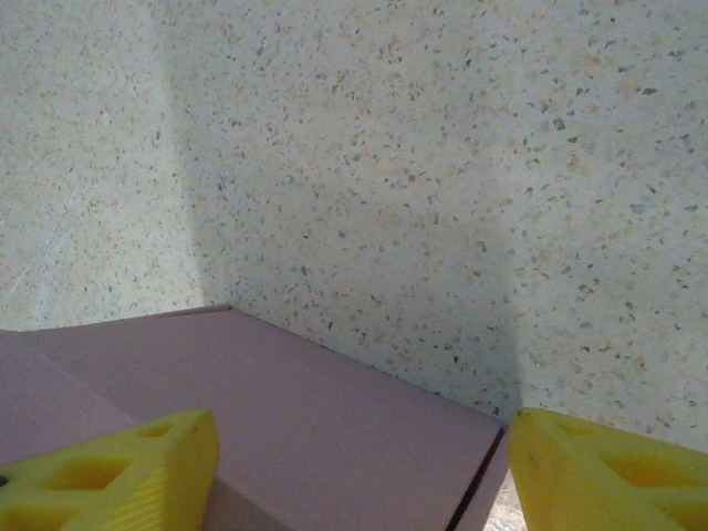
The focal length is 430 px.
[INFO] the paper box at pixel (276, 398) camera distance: 13.6 cm.
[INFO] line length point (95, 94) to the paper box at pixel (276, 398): 27.3 cm.
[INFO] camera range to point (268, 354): 17.4 cm.
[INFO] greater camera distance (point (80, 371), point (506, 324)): Point (506, 324).
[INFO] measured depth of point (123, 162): 27.8 cm.
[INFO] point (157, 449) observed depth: 7.2 cm.
